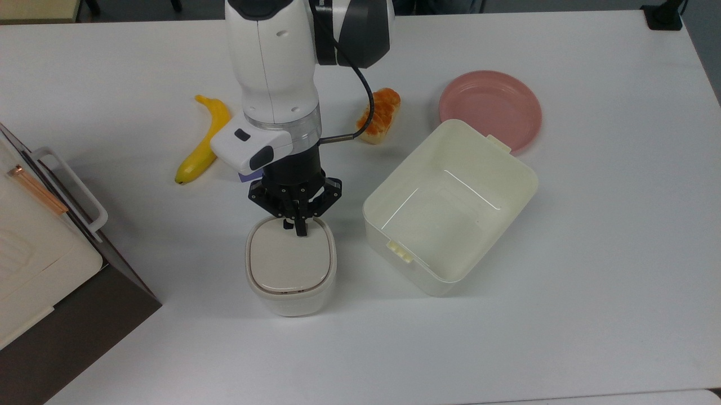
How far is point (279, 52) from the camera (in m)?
0.489
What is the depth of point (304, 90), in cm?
53.9
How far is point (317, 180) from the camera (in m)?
0.656
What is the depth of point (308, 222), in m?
0.721
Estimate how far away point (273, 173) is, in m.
0.616
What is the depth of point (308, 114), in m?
0.559
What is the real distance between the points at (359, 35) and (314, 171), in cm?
17.4
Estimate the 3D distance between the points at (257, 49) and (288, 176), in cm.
17.5
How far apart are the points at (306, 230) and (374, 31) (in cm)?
30.5
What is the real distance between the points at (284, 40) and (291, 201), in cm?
25.0
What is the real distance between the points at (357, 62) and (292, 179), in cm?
16.1
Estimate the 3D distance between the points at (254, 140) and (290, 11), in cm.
14.5
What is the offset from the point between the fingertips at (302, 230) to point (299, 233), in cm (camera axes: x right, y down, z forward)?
-0.3, 0.3, -1.2
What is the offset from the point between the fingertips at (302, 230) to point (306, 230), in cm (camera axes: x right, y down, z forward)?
0.7, -0.1, -1.4
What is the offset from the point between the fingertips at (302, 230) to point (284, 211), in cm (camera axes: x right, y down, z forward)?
-2.1, -2.9, -4.1
